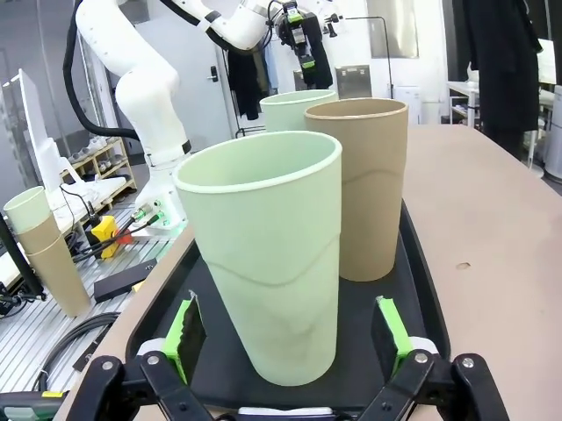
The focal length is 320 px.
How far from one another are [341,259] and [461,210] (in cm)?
21.1

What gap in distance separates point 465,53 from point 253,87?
267.5cm

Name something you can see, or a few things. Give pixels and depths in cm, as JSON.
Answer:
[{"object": "tan cup", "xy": [364, 184], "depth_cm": 23.6}, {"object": "black tray", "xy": [426, 299], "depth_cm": 24.7}, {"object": "beige table", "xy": [492, 228], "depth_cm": 33.3}]

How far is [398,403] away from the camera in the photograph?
0.072 meters

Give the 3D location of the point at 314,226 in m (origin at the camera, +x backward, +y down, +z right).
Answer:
(-0.141, 0.003, 0.013)

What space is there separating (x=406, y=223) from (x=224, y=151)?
0.245 metres

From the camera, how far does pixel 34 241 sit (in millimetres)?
416

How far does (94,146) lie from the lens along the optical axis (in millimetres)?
2676

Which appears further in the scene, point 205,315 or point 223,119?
point 223,119

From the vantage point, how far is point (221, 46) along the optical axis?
28.22 inches

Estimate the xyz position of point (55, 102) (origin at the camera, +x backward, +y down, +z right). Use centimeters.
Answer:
(-248.2, -118.5, -232.7)

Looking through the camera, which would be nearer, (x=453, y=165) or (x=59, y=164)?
(x=453, y=165)

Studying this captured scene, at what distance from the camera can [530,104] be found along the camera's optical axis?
1.434 meters

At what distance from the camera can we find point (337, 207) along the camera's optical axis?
15.2 centimetres

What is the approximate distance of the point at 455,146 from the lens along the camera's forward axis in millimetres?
598

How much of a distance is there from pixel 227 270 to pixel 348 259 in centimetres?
15.9

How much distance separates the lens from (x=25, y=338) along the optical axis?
1.488 feet

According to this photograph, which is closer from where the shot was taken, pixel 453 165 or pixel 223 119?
pixel 453 165
